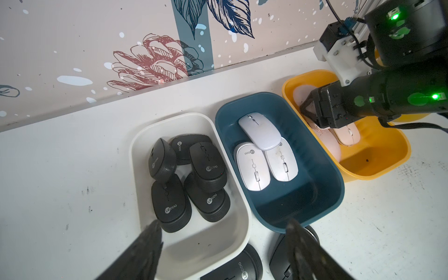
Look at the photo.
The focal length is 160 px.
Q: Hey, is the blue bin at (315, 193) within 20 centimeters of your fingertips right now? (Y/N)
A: N
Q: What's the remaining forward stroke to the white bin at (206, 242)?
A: Approximately 10.2 centimeters
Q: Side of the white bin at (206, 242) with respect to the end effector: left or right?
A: Left
